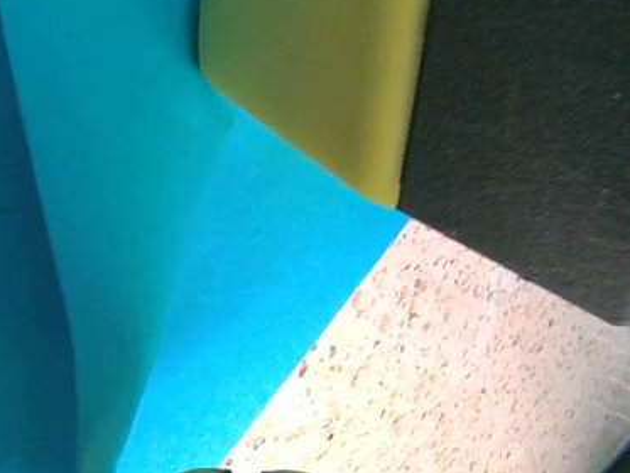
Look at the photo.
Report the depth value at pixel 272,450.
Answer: Its depth is about 14.8 centimetres.
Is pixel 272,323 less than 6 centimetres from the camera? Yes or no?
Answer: No
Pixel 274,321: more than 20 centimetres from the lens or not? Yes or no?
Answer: No
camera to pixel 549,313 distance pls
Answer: It's 25.4 centimetres away.
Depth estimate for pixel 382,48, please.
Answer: Around 7.5 centimetres.
